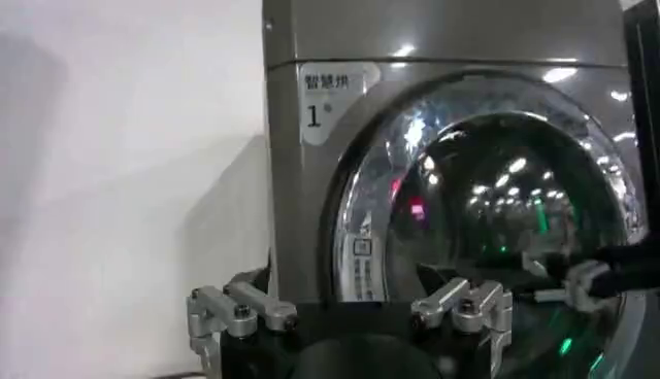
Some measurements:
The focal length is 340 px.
Prompt: Guess how far point 353,147 is from the lens.
Response: The camera is 0.51 m from point 353,147.

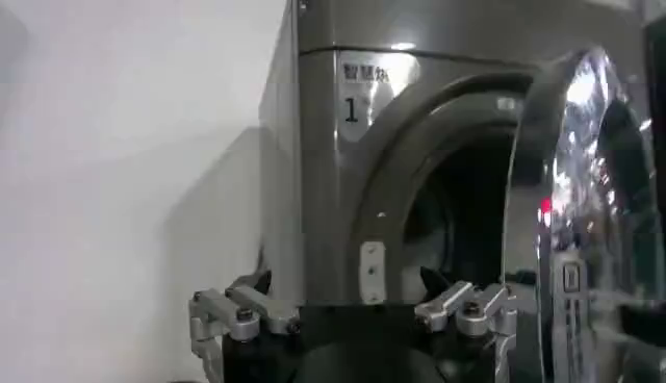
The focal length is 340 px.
Prompt: Guess how far point 177,22 is from the lens.
Response: The camera is 1.26 m from point 177,22.

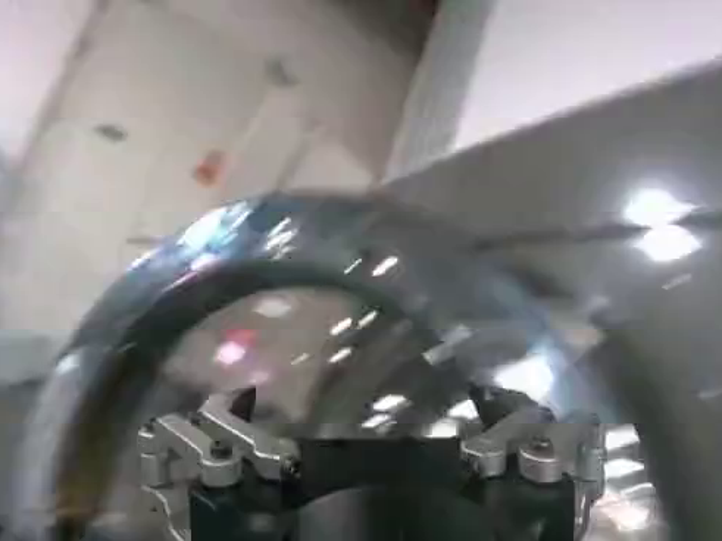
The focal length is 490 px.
Prompt: Guess how far point 691,246 is from the lens.
Response: The camera is 0.38 m from point 691,246.

